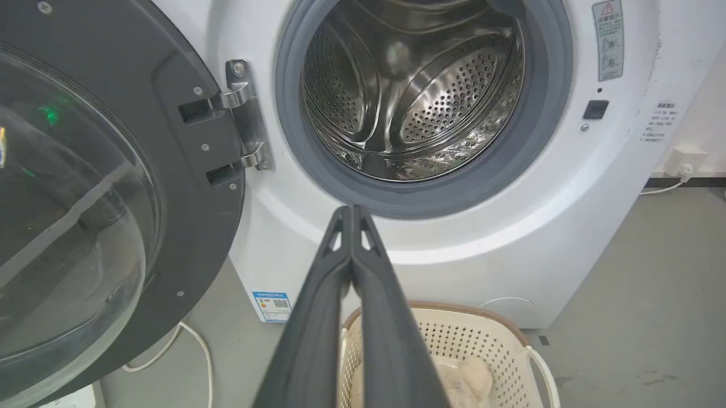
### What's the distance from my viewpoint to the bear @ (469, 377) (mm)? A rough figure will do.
463

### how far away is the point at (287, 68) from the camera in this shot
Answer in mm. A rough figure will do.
308

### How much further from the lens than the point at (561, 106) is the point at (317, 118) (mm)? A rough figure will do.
127

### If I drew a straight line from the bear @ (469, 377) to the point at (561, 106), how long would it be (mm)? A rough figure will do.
445

